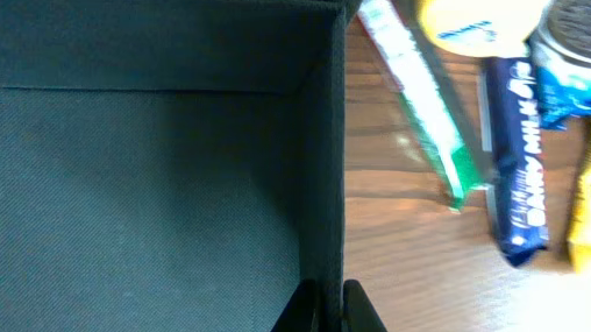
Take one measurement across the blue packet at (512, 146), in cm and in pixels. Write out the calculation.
Real size ≈ 12.1 cm
Endpoints: (506, 58), (521, 264)
Size in the image = √((521 − 506)² + (264 − 58)²) = 207 px
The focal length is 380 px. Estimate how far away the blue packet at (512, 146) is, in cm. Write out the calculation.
Depth = focal length × real size / size in the image = 380 × 12.1 / 207 = 22.2 cm
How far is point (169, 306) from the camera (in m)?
0.161
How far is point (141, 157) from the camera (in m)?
0.157
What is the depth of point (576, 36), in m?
0.210
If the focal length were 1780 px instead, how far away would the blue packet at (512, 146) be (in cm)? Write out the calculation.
Depth = focal length × real size / size in the image = 1780 × 12.1 / 207 = 104.0 cm
